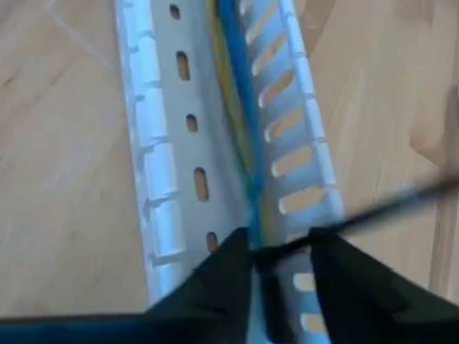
[request] does the gripper need to shift left to line up with the white slotted plastic channel at pixel (172, 100)
Write 1 for yes and 0 for no.
[reply] 1
[request] How much more must the gripper move forward for its fingers to be level with the white slotted plastic channel at pixel (172, 100)?
[reply] Approx. 3.1 centimetres
[request] What vertical correction in the tool frame aligns the tool tip with the white slotted plastic channel at pixel (172, 100)?
[reply] Up 4.2 centimetres
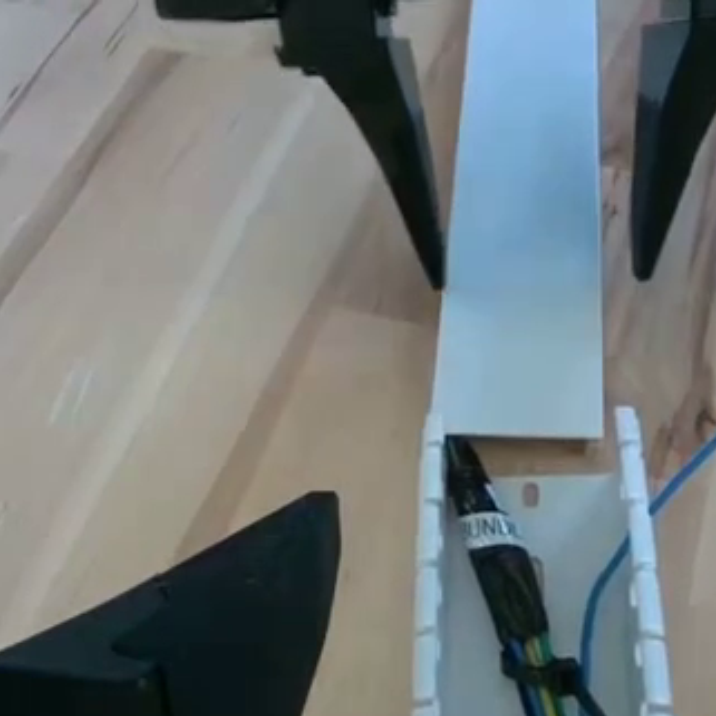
[request] How much more must the gripper move forward for its fingers to be level with the white strip at pixel (520, 315)?
[reply] Approx. 13.0 centimetres
[request] What vertical correction in the tool frame aligns the tool tip with the white strip at pixel (520, 315)?
[reply] Up 0.5 centimetres
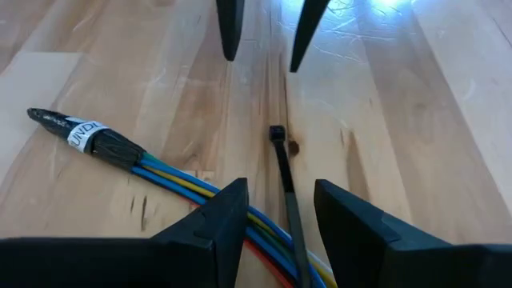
[request] How much more must the gripper move forward for its fingers to be level with the white strip at pixel (90, 127)?
[reply] Approx. 1.9 centimetres
[request] What vertical correction in the tool frame aligns the tool tip with the white strip at pixel (90, 127)?
[reply] Up 2.3 centimetres
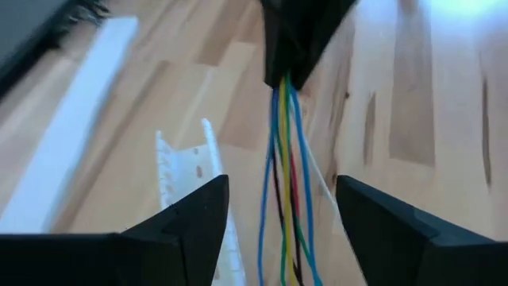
[request] How much more must the gripper move forward for its fingers to be level with the white strip at pixel (30, 213)?
[reply] Approx. 11.7 centimetres
[request] What vertical correction in the tool frame aligns the tool tip with the white strip at pixel (30, 213)?
[reply] Down 9.3 centimetres
